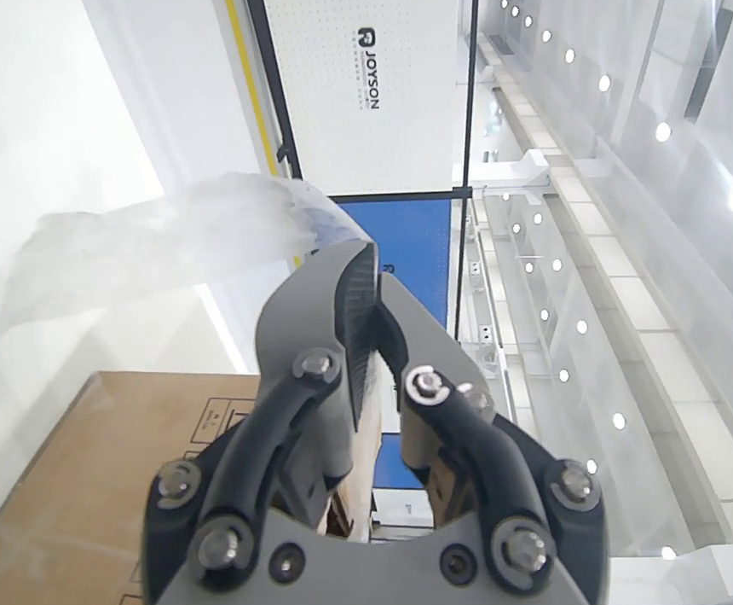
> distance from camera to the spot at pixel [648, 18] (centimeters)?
I'd say 397.4 centimeters.
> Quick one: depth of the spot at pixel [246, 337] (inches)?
78.9 inches from the camera.
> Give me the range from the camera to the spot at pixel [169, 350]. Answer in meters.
About 0.402 meters.
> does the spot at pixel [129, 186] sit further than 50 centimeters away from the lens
No.
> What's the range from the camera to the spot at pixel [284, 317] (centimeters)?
About 10.2 centimeters from the camera.
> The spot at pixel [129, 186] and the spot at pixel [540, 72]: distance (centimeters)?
Looks like 720.1 centimeters.
